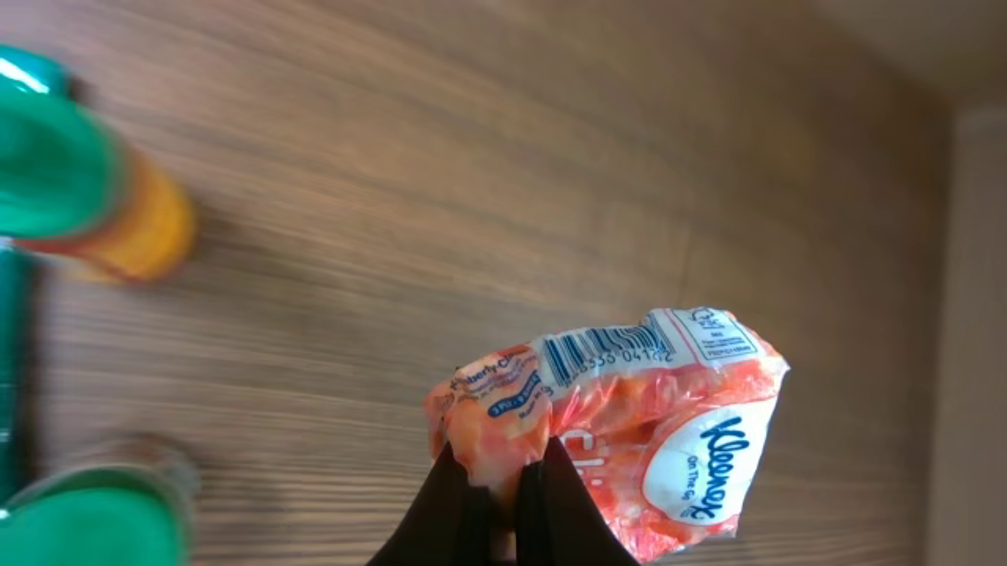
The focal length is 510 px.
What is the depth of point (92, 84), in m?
0.261
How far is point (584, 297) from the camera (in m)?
0.402
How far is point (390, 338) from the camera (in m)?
0.330
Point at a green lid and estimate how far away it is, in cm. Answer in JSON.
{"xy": [57, 148], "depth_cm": 13.2}
